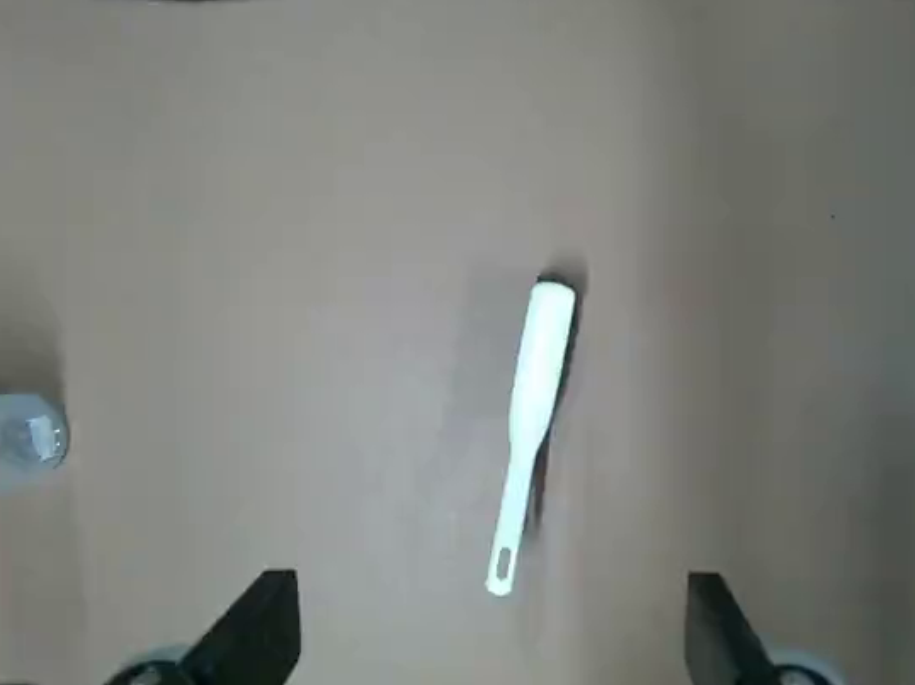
How far are you from the hand brush at (533, 429)? Measure from the fingertips. Report lengths in millimeters. No need to be exact.
Answer: 445
